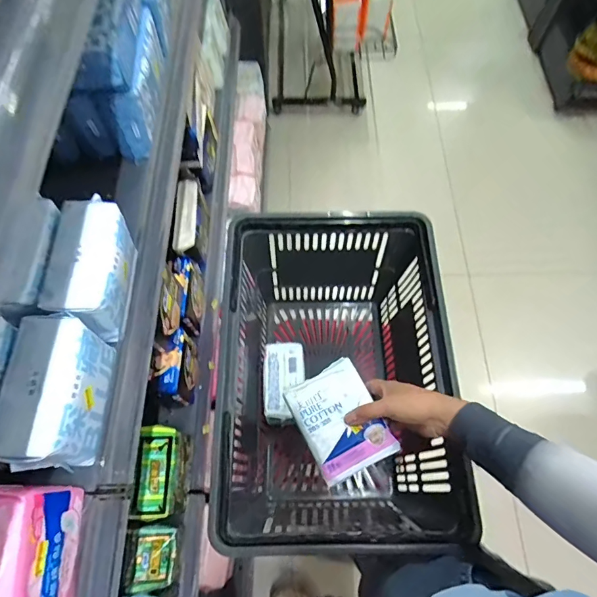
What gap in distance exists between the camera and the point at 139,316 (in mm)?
461

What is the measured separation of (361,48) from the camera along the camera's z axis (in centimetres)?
150.9

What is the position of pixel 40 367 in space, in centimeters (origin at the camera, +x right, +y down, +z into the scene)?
(-20.6, 5.5, 33.5)

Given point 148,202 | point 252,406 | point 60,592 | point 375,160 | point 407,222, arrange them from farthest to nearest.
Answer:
point 375,160, point 252,406, point 407,222, point 148,202, point 60,592

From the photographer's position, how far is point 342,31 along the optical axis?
5.015 ft

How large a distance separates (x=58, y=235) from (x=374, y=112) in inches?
61.09

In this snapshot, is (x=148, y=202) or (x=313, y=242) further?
(x=313, y=242)

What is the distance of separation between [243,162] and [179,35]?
19.11 inches

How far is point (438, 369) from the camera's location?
585 mm

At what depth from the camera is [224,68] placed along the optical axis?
1043 millimetres

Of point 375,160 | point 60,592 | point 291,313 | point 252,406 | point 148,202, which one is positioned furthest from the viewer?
point 375,160

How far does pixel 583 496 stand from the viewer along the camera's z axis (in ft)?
1.181

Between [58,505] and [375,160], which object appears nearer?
[58,505]

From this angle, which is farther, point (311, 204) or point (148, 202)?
point (311, 204)

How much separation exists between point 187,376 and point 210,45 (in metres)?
0.752

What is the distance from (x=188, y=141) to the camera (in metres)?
0.764

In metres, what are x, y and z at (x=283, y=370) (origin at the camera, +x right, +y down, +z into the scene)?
(-0.026, 0.124, 0.725)

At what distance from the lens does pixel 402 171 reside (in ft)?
4.960

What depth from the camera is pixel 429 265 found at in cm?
64.4

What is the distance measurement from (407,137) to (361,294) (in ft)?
3.397

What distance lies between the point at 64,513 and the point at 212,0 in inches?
43.05

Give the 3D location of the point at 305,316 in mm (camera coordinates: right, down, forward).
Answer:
(14, 37, 858)

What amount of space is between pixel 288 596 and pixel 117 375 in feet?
2.897
